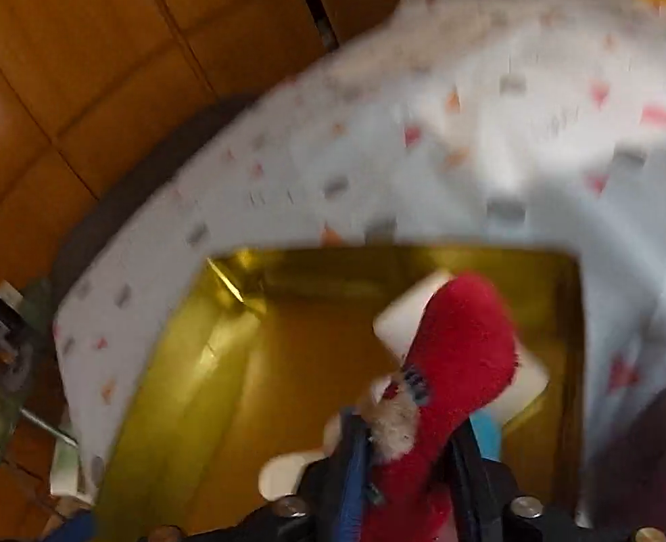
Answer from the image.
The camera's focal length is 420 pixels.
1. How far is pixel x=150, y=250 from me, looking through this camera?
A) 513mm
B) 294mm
A
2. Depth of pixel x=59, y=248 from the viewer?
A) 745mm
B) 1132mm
A
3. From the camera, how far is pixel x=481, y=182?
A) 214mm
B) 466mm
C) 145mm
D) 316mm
D
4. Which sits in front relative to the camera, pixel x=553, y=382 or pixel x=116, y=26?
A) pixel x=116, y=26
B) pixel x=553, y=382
B
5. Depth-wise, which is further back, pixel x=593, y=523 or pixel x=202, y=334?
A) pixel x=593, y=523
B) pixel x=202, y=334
B
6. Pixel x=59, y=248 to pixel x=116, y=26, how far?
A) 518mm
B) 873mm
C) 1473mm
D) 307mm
A
